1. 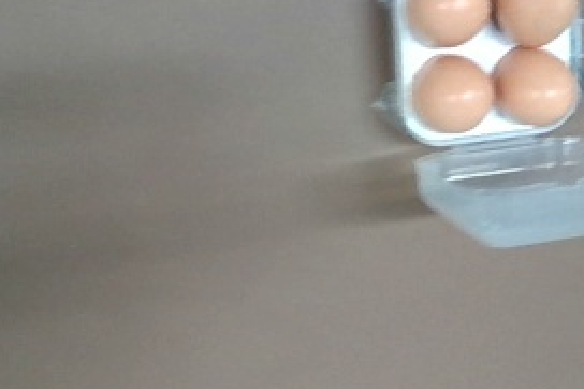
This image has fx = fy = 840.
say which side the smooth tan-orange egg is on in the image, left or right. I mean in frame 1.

right

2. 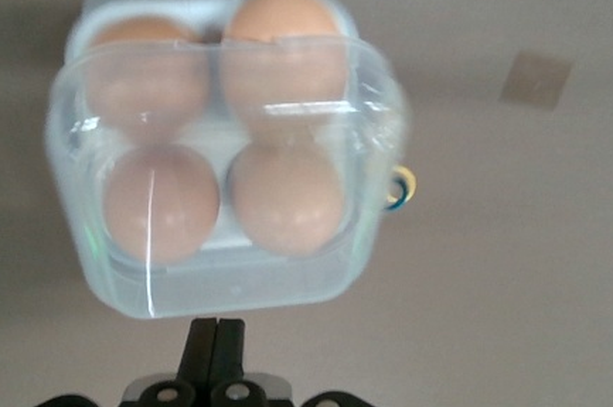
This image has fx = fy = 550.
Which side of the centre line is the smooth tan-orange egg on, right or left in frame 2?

left

